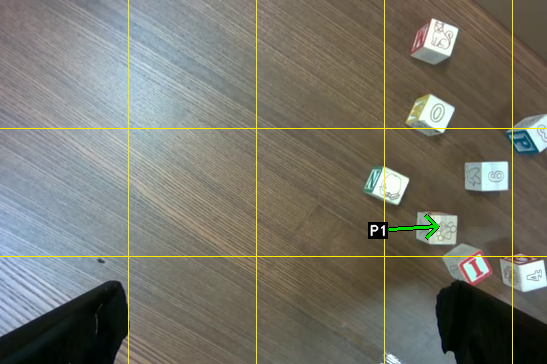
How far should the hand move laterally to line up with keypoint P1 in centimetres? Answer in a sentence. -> Seen from the wrist camera, keypoint P1 is offset from the fingertips by 15.2 centimeters right.
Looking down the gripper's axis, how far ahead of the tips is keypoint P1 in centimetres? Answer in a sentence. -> The approach depth from the fingertips to keypoint P1 is about 21.1 centimeters.
